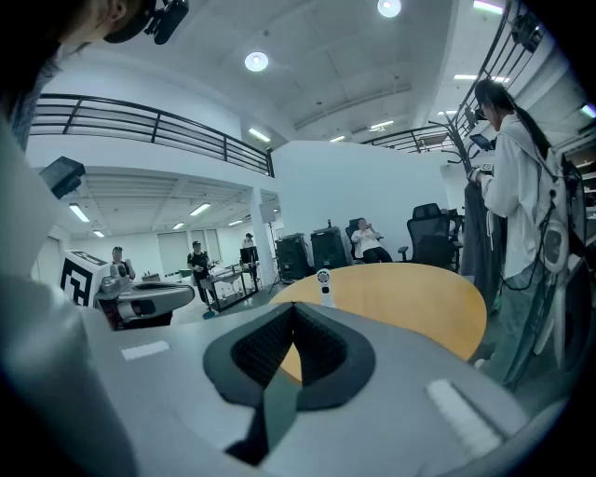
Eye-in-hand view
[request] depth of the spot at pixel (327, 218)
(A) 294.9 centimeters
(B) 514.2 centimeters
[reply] A
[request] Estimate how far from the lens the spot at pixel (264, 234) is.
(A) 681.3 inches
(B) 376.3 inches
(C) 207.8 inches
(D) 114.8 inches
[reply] D
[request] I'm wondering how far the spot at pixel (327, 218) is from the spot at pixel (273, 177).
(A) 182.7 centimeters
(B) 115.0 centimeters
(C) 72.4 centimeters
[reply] A
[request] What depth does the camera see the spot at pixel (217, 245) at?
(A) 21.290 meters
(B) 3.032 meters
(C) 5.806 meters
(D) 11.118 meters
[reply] C
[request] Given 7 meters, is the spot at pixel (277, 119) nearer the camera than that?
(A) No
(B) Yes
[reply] B
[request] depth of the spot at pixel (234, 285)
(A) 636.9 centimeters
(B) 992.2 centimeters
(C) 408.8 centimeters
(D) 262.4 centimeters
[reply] D
